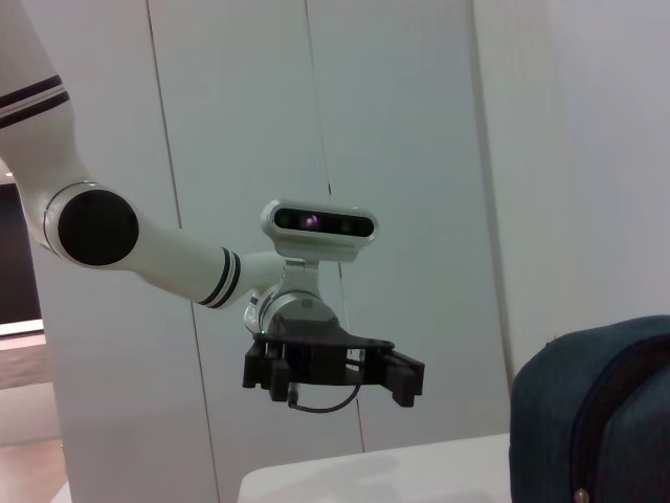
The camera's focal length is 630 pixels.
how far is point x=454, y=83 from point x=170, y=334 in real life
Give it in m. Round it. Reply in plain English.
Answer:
About 0.9m.
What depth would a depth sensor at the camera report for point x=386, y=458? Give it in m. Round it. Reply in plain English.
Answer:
0.7m.
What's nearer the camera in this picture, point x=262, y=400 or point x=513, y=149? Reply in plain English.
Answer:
Point x=513, y=149, by the look of it.
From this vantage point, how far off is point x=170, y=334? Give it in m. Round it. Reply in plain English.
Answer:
I'd say 1.6m.
